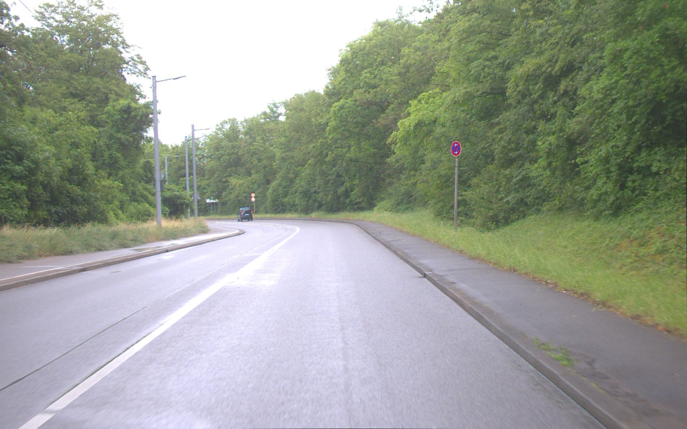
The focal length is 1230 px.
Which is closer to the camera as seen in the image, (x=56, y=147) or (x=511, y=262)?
(x=511, y=262)

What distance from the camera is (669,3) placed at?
883 inches

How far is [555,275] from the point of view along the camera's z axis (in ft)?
60.7

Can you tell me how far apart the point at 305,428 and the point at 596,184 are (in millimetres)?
25005

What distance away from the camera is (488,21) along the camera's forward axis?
4542 cm

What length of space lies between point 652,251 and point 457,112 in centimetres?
3059

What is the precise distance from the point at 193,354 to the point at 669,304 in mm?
4884

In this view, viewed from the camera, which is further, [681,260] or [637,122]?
[637,122]

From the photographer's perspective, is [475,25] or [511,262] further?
[475,25]

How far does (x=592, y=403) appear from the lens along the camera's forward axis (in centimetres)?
851

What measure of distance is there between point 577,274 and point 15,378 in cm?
923

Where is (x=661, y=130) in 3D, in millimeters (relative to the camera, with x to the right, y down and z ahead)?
(7140, -1768, 27333)

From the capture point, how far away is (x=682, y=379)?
360 inches

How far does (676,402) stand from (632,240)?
17173 millimetres

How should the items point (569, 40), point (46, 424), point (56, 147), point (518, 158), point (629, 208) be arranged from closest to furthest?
point (46, 424)
point (629, 208)
point (569, 40)
point (518, 158)
point (56, 147)

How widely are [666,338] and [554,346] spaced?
1108 millimetres

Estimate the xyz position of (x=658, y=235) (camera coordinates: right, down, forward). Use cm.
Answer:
(617, 49, 2382)

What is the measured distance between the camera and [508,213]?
42.0 meters

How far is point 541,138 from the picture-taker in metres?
38.9

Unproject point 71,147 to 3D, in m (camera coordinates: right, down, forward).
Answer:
(-11.47, -2.64, 52.18)

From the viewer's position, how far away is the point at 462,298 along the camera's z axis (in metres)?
17.6

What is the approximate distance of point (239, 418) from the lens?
8.60 m

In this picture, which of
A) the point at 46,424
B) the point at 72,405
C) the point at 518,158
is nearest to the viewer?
the point at 46,424
